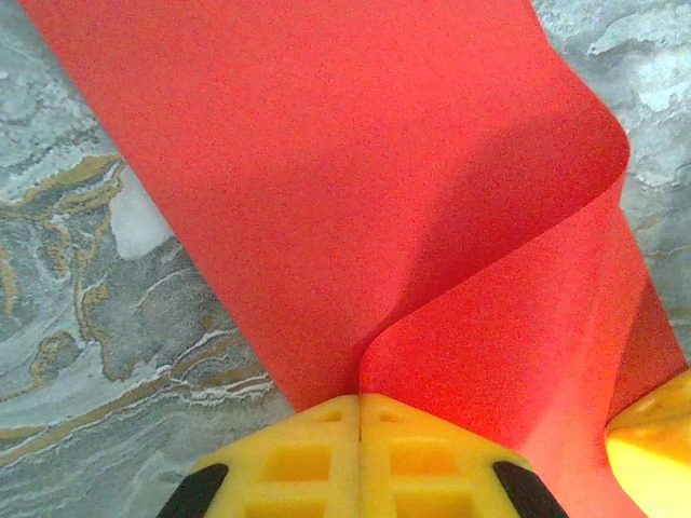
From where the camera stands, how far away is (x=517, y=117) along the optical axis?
0.101 m

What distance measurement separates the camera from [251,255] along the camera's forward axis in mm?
86

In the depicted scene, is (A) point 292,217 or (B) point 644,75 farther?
(B) point 644,75

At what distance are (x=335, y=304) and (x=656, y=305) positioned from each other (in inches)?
3.60

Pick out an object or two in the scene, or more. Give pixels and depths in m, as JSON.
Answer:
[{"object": "sheet", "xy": [356, 183], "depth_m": 0.091}]

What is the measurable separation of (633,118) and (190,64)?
11.1 centimetres

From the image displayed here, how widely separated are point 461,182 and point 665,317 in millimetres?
73

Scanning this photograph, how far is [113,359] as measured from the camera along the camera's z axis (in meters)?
0.081

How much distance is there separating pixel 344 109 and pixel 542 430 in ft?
0.299

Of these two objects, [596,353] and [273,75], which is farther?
[596,353]

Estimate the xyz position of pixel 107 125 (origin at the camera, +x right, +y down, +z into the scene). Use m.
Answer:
(-0.045, -0.025, 0.078)

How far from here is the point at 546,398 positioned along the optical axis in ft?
0.345

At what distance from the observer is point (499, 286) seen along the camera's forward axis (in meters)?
0.101

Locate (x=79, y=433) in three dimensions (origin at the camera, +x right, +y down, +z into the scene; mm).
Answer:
(-52, 33, 80)

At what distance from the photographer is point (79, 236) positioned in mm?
78

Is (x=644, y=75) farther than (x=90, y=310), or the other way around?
(x=644, y=75)

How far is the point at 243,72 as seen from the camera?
0.084m

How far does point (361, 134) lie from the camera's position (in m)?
0.091
